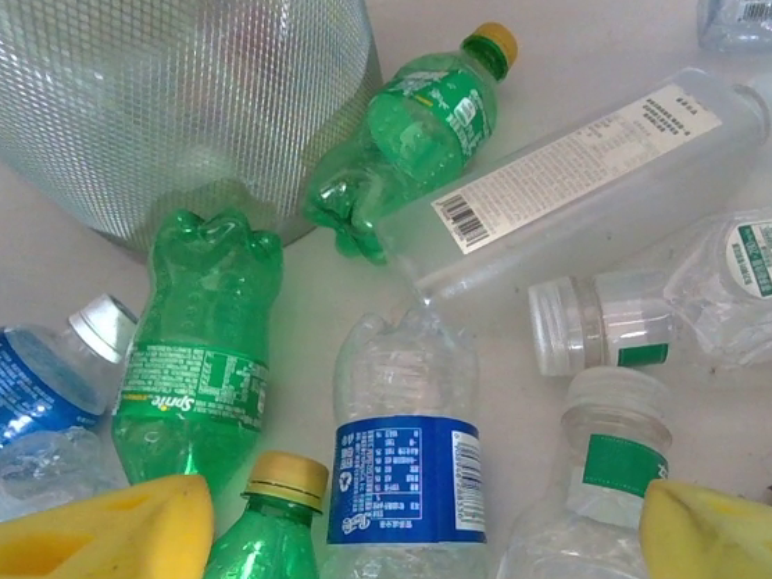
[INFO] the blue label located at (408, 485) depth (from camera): 180 mm
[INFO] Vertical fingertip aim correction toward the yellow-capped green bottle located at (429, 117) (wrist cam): up
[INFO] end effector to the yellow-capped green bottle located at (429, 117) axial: 216 mm
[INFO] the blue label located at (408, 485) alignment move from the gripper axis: left 5 mm, then down 60 mm
